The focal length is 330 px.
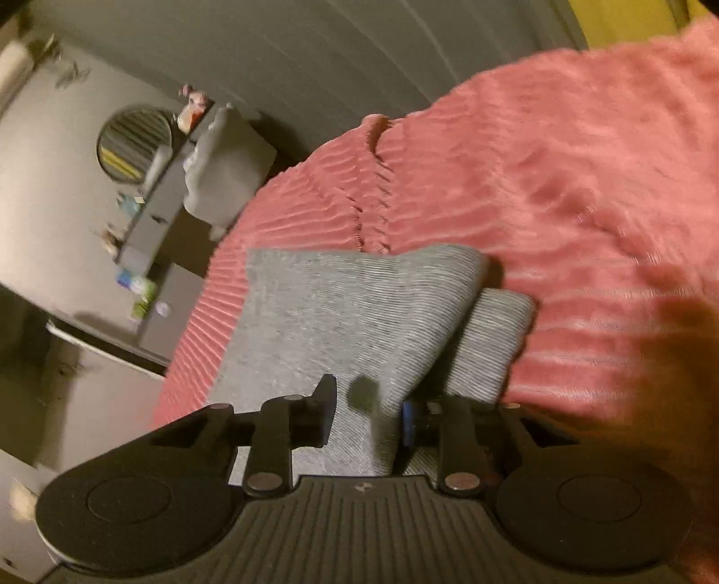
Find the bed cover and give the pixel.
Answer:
[562,180]

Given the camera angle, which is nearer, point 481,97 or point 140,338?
point 481,97

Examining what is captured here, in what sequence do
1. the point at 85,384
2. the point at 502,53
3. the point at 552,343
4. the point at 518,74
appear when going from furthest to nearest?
the point at 85,384, the point at 502,53, the point at 518,74, the point at 552,343

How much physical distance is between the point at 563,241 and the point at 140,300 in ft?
6.346

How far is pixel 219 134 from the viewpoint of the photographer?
108.5 cm

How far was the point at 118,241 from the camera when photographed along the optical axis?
140.9 centimetres

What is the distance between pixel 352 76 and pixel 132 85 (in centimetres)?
145.5

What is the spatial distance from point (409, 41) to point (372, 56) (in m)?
0.142

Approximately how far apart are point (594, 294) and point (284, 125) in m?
1.592

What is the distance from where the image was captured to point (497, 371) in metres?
0.127

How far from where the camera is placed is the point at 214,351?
16.34 inches

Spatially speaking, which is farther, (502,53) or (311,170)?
(502,53)

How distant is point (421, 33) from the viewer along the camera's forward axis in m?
0.688

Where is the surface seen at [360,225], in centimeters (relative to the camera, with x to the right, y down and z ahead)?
(-0.7, -6.0, 24.7)

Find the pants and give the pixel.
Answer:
(342, 315)

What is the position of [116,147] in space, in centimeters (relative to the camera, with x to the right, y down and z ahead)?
(-139.2, -87.2, 130.6)

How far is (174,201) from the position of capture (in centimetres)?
128.8

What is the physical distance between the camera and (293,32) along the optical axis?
2.599 ft

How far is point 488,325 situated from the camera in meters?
0.134
